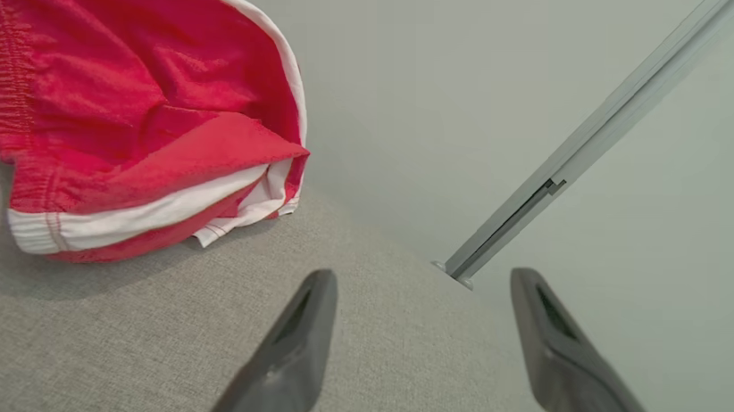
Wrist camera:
From the camera, how far is pixel column 122, row 152? No need to be exact. Spell it out.
Answer: twenty-eight centimetres
depth of pixel column 384, row 255
No need to be exact. Spell it out.
Answer: forty-two centimetres
Compare the depth of pixel column 719, row 144 and pixel column 70, row 185. Which is farther?
Answer: pixel column 719, row 144
At what distance from the camera does pixel column 685, row 281 appear? No need to be exact. Spell it out.
Answer: seventy-six centimetres
